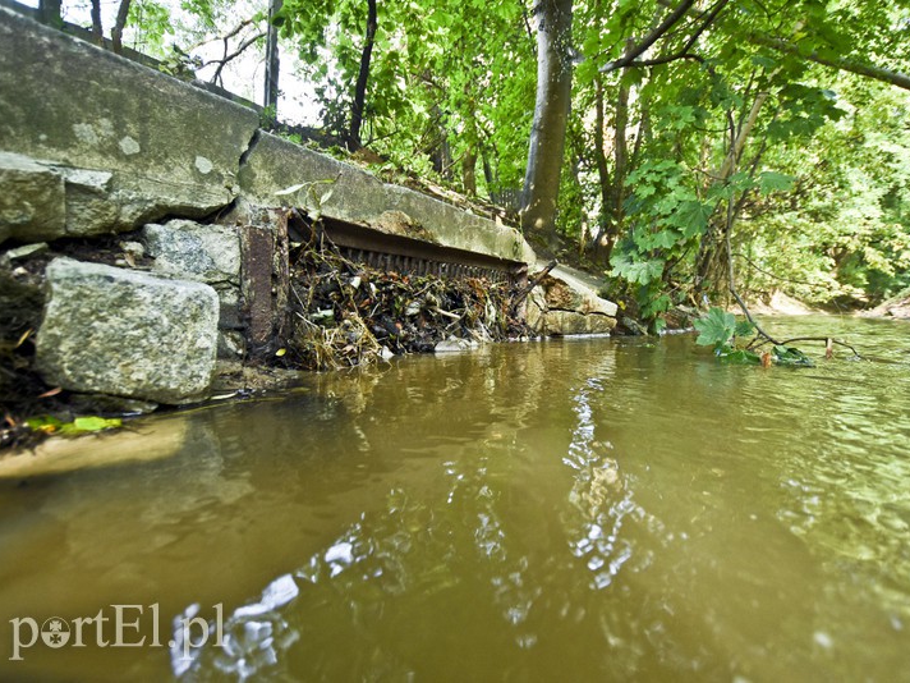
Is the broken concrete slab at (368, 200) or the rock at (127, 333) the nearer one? rock
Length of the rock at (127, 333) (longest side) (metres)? 0.44
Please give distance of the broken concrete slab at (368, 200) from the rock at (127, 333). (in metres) 1.20
